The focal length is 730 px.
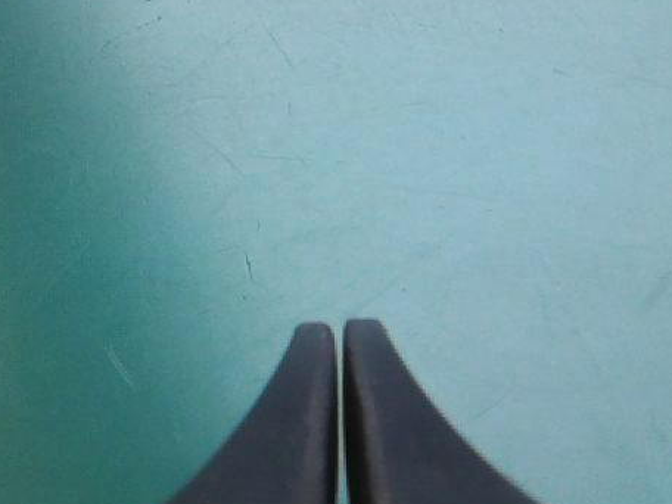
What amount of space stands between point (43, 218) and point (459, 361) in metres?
0.162

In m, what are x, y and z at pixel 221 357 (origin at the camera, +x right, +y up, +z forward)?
(-0.039, -0.036, 0.255)

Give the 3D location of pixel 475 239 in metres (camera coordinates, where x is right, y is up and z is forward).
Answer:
(0.052, 0.005, 0.272)

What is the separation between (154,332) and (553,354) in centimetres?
13.8

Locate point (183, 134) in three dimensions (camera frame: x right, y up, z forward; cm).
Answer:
(-6.2, 4.7, 29.1)

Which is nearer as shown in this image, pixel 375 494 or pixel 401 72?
pixel 375 494

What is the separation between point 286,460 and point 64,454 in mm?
188

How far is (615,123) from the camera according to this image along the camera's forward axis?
291 mm

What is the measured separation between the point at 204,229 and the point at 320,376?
18.4cm

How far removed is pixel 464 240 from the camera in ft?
0.891

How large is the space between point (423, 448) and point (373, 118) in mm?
226

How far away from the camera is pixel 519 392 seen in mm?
250

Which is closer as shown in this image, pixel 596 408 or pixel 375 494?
pixel 375 494

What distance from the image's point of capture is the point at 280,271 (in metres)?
0.267

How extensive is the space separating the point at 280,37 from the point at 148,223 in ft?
0.333

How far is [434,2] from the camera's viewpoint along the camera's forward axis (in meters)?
0.319

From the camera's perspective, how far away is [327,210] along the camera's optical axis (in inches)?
10.92

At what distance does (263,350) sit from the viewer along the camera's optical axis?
25.6cm

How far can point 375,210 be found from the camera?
0.277 meters

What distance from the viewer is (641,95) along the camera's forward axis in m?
0.297
